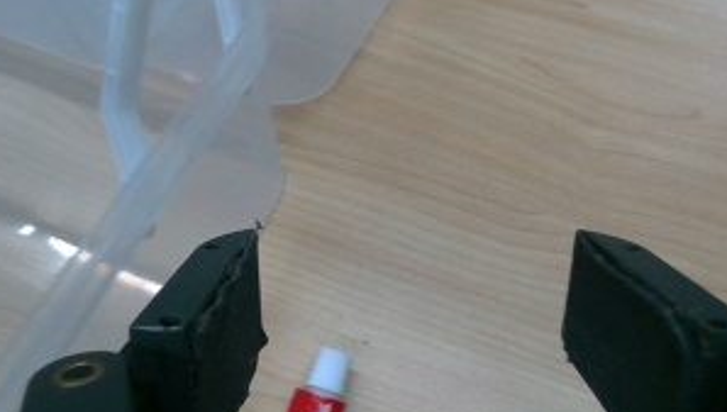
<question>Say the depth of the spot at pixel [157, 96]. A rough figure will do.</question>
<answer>~29 cm.</answer>
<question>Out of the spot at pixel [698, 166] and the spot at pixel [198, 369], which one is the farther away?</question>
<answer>The spot at pixel [698, 166].</answer>
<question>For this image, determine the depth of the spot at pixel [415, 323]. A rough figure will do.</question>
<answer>~23 cm.</answer>
